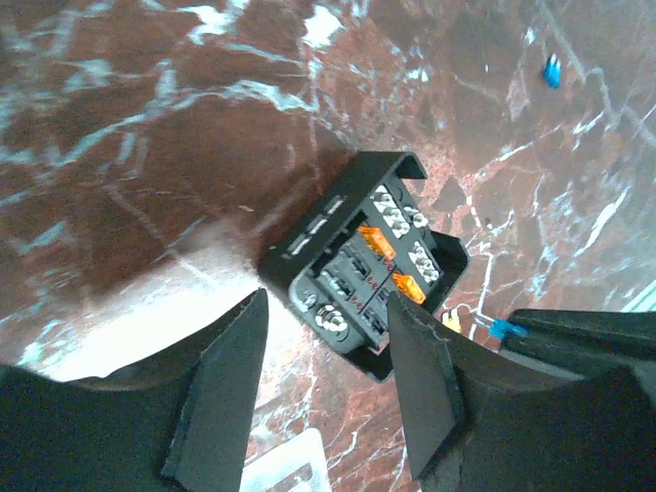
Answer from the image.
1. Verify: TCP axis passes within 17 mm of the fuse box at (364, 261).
No
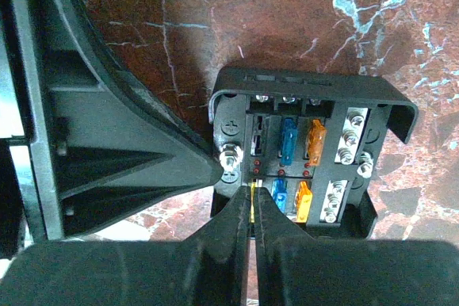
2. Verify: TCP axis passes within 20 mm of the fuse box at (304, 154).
No
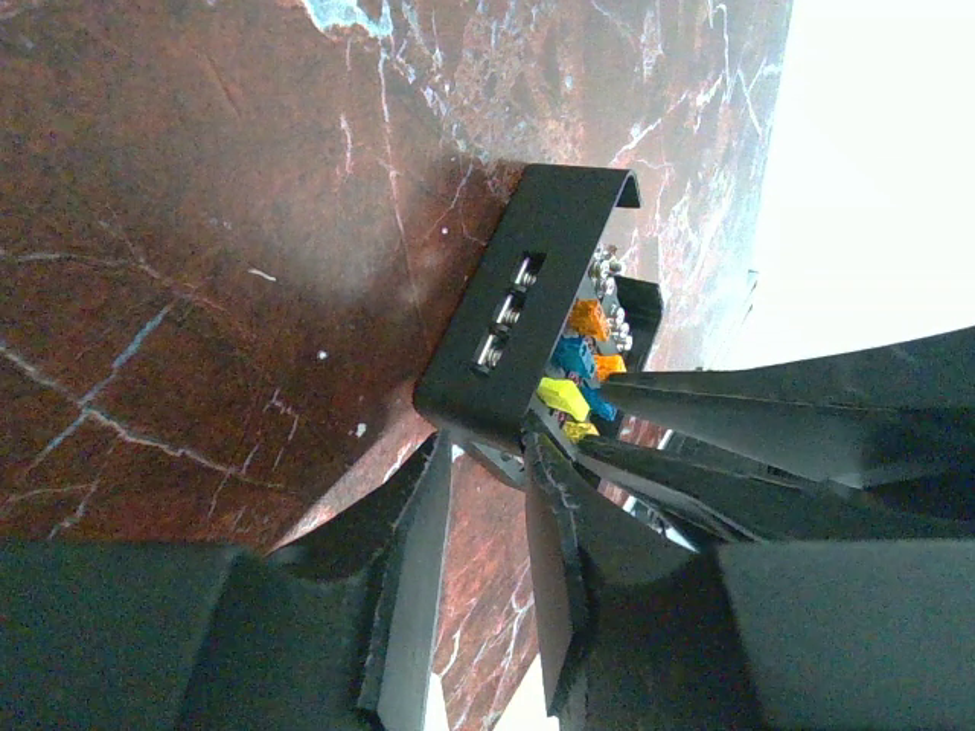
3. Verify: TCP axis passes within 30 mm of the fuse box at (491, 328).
Yes
